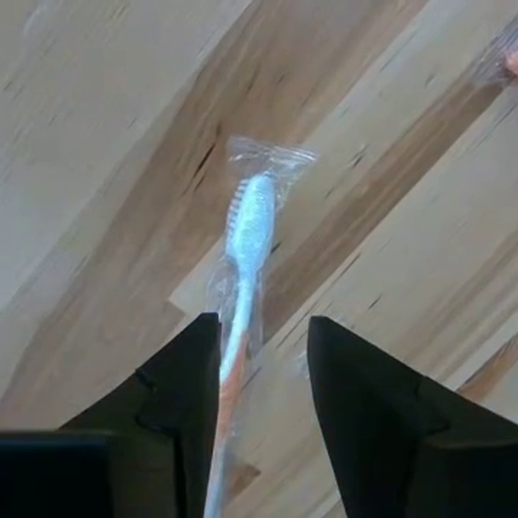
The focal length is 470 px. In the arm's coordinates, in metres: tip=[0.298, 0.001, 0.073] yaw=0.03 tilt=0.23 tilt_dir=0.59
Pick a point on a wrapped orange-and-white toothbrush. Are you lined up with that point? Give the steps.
Wrapped orange-and-white toothbrush: at (245, 266)
Spot straight below the gripper: (214, 274)
Gap right in the picture ≈ 0.011 m
Gap up in the picture ≈ 0.003 m
Picture right, in the arm's axes = (cos(yaw), sin(yaw)) = (cos(0.03), sin(0.03)) = (1.000, 0.030)
Picture up, in the arm's axes = (-sin(yaw), cos(yaw)) = (-0.030, 1.000)
Move = gap right * picture right + gap up * picture up = 0.011 * (1.000, 0.030) + 0.003 * (-0.030, 1.000) = (0.011, 0.003) m
Target = tip + move = (0.298, 0.001) + (0.011, 0.003) = (0.309, 0.004) m
Length of the move = sqrt(0.011^2 + 0.003^2) = 0.011 m
Lined up (within 0.02 m)? 0.011 < 0.02, so yes
